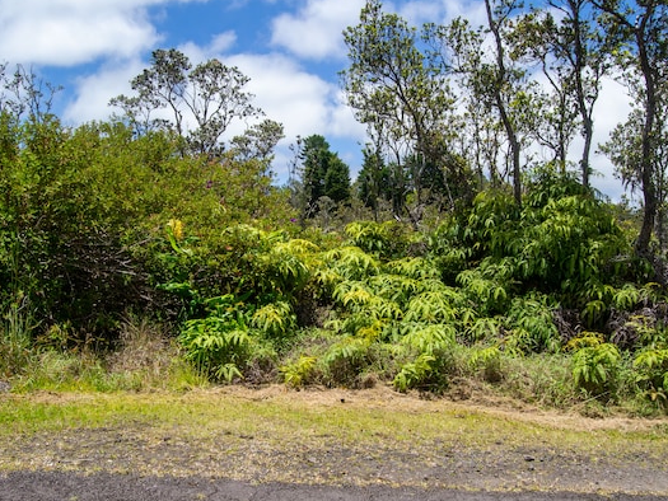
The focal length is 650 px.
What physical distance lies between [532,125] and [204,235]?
30.2ft

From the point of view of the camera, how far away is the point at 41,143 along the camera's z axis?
26.2 feet

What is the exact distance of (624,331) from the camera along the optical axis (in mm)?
8127

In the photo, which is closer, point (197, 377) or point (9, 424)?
point (9, 424)

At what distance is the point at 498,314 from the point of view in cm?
887

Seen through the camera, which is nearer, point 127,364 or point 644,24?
point 127,364

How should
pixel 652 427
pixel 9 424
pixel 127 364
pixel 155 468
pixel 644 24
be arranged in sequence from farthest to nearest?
1. pixel 644 24
2. pixel 127 364
3. pixel 652 427
4. pixel 9 424
5. pixel 155 468

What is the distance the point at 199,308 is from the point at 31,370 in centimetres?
223

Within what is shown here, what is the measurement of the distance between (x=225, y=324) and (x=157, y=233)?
5.57ft

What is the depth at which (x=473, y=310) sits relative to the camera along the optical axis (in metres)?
8.82

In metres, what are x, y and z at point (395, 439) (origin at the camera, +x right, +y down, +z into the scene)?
(0.50, 1.54, 5.27)

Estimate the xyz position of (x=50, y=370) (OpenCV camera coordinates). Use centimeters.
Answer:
(-313, 133, 706)

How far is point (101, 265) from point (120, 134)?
15.4 feet

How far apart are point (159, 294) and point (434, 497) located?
219 inches

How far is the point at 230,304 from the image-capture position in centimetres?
838

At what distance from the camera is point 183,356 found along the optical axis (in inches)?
300

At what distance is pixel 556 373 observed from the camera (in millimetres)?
7312

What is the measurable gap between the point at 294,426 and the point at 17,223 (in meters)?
4.34

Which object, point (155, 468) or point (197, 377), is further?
point (197, 377)

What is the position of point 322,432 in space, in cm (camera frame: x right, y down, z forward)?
(-10, 152, 537)

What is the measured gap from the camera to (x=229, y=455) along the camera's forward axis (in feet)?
15.2

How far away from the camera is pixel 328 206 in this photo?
38.0 m

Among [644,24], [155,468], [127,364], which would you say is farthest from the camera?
[644,24]
